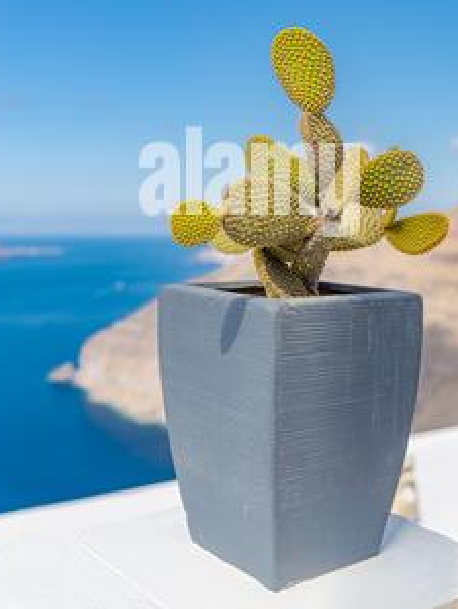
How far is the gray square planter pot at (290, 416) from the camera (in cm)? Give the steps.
Opposite edges: (261, 287), (261, 584)
Actual size ≈ 26.9 cm
Size in pixels = 584 − 287 = 297 px
Focal length ≈ 770 px
Depth = focal length × actual size ÷ size in pixels = 770 × 26.9 ÷ 297 = 69.7 cm
